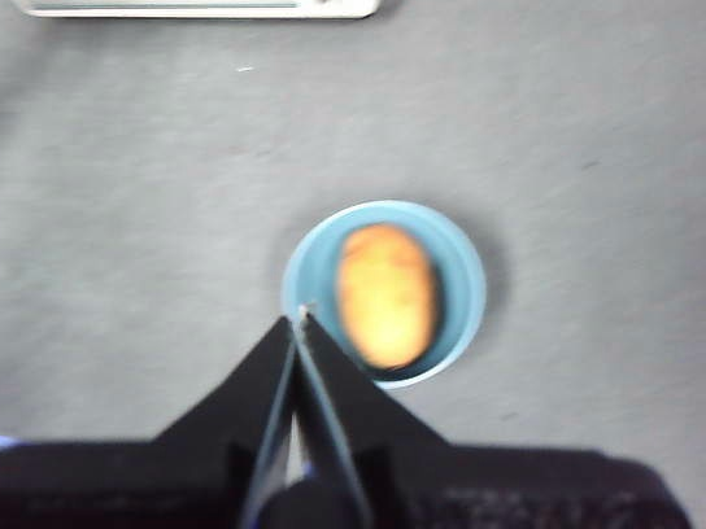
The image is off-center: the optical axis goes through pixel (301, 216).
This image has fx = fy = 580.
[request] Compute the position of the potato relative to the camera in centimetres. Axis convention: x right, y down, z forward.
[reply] (5.2, 4.2, 35.3)
